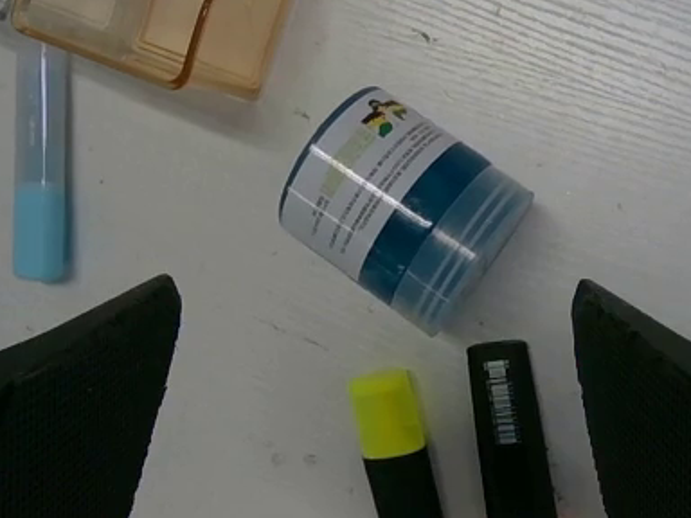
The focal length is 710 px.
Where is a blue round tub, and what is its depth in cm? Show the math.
Pixel: (400, 223)
Endpoints: (310, 139), (486, 268)
Size in pixels = sqrt((486 - 310)^2 + (268 - 139)^2) = 218 px
Actual size ≈ 7.2 cm
Depth = focal length * actual size / size in pixels = 710 * 7.2 / 218 = 23.4 cm
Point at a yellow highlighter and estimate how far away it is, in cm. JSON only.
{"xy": [403, 493], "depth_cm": 28.4}
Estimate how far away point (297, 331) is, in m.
0.309
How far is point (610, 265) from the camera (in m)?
0.273
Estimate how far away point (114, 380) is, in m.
0.117
